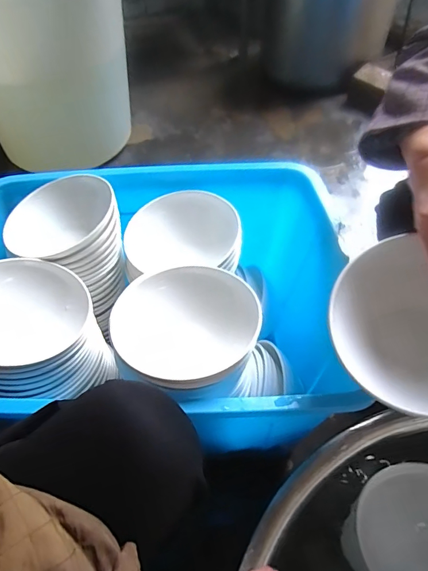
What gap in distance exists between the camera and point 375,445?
0.619 m

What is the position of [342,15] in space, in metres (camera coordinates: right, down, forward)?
(0.383, -0.829, 1.440)

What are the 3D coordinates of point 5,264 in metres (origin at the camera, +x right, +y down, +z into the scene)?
(-0.301, -0.026, 0.581)

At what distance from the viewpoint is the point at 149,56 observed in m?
1.794

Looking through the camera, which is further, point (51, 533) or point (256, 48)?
point (256, 48)

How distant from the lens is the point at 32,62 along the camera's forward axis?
102.7 centimetres

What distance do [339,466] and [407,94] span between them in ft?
1.570

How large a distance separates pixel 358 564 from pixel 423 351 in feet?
0.980

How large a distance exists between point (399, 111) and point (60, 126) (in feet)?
3.106

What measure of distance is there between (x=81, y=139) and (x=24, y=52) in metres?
0.276

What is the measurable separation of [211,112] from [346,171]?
1.602 ft

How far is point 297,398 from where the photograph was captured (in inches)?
19.25

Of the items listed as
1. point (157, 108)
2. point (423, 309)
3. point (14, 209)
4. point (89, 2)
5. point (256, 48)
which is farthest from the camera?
point (256, 48)

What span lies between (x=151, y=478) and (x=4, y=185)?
57.3 cm

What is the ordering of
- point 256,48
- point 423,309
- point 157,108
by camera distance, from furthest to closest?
point 256,48 → point 157,108 → point 423,309

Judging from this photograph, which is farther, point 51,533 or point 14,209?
point 14,209

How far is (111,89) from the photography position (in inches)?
44.14

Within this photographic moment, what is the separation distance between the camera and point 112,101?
1156mm

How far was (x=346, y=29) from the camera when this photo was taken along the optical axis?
1.470m

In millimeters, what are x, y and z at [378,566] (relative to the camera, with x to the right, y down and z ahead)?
(205, 360, 541)

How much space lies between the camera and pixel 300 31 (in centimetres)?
152.1

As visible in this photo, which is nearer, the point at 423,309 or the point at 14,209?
the point at 423,309

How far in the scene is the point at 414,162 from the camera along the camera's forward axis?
19.60 inches
